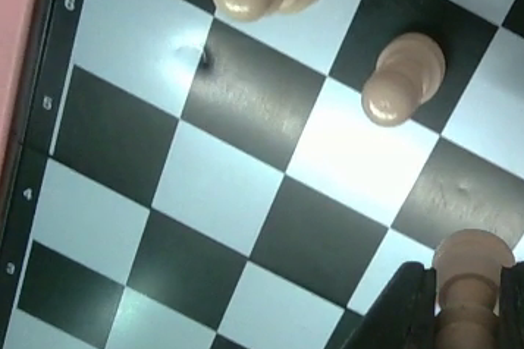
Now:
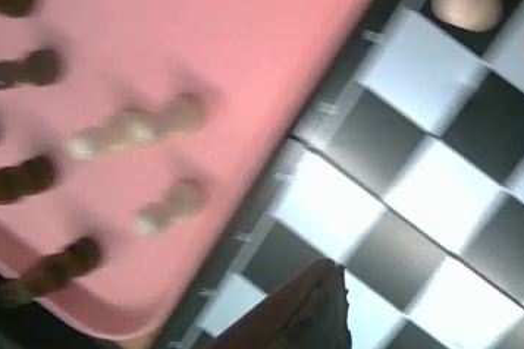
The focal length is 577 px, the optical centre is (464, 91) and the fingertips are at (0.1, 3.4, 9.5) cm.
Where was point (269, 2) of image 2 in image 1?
out of view
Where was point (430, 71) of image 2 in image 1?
[150, 36]
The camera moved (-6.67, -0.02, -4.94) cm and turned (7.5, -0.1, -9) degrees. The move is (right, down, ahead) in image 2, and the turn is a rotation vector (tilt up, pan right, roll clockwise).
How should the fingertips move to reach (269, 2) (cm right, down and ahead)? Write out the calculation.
Match in image 1: out of view, so can't triangulate
Depth ≈ 21.6 cm
Right of the camera = (x - centre x) * depth / focal length = (269 - 464) * 21.6 / 577 = -7.3 cm
Down from the camera = (y - centre y) * depth / focal length = (2 - 91) * 21.6 / 577 = -3.3 cm
Offset = (right, down, depth) - fingertips = (-7.3, -3.3, 21.6) - (0.1, 3.4, 9.5) = (-7.4, -6.7, 12.1) cm
Would the fingertips close on that exact spot? no
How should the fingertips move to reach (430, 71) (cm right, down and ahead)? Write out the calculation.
Match in image 1: (150, 36)
Lens distortion: small
Corrected for the turn = (150, 36) rotated by (-7.5, 0.1, 9) degrees = (161, 64)
Parallax in x = 161 - 430 = -269 px
Pixels from centre = 161 - 464 = -303 px
Depth = (focal length * move right - pixels from centre * move ahead) / parallax = (577 * (-6.67) - (-303) * (-4.94)) / (-269) = (-3848.59 - 1496.82) / (-269) = -5345.41 / (-269) = 19.9 cm
Right of the camera = (x - centre x) * depth / focal length = (430 - 464) * 19.9 / 577 = -1.2 cm
Down from the camera = (y - centre y) * depth / focal length = (71 - 91) * 19.9 / 577 = -0.7 cm
Offset = (right, down, depth) - fingertips = (-1.2, -0.7, 19.9) - (0.1, 3.4, 9.5) = (-1.3, -4.1, 10.4) cm
Would the fingertips close on that exact spot? no
